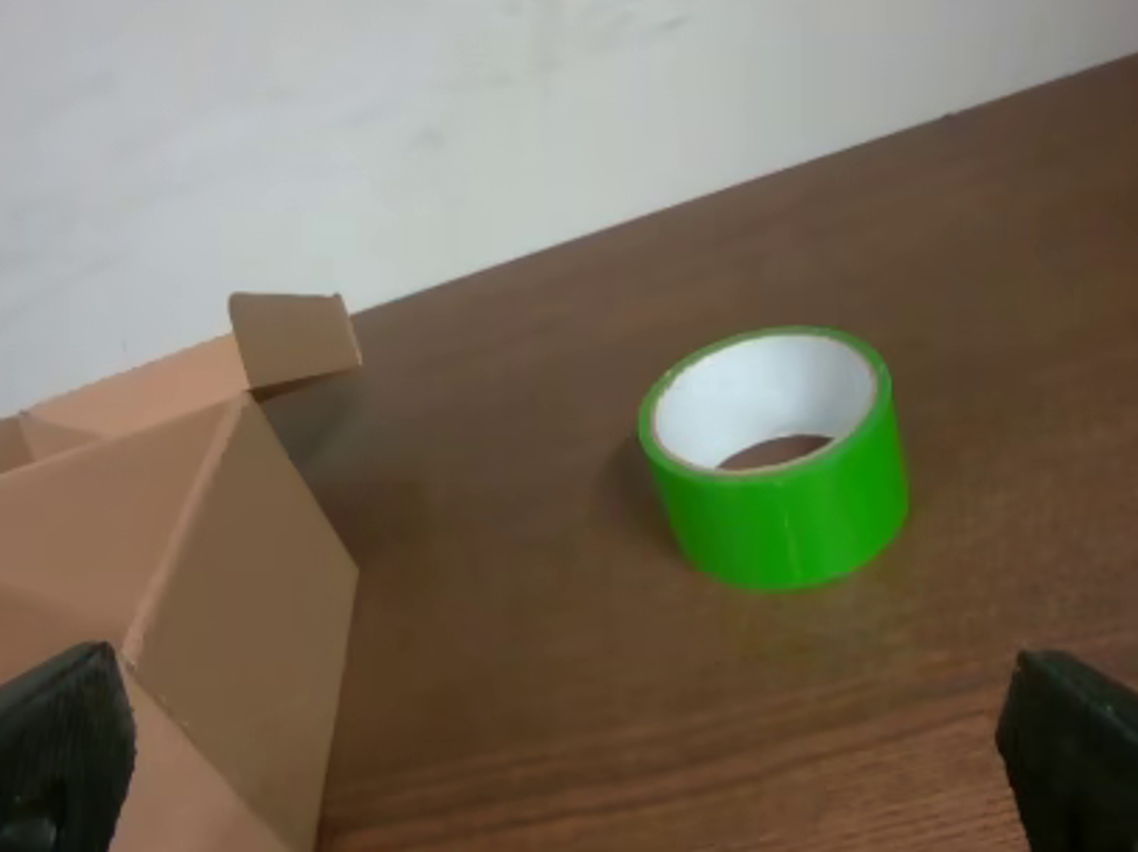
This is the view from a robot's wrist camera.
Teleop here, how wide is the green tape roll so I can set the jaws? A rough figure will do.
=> Approximately 8 centimetres.
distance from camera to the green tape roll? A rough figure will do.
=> Approximately 30 centimetres.
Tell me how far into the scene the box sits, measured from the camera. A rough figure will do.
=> Approximately 36 centimetres.
